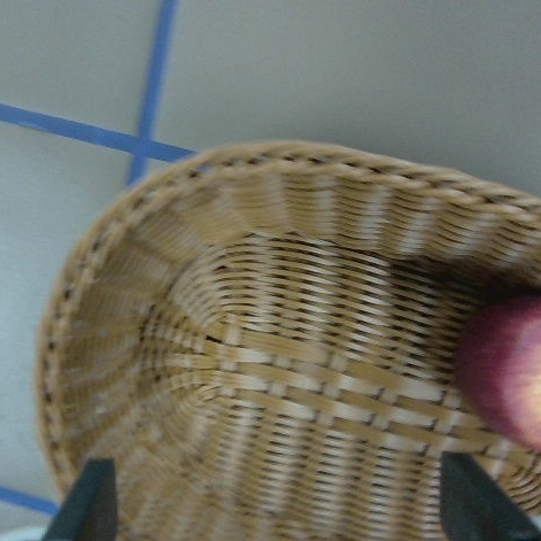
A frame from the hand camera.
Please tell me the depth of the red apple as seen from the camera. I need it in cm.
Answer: 24.7 cm
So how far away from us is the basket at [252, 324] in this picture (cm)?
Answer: 30.4 cm
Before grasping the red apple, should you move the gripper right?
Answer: yes
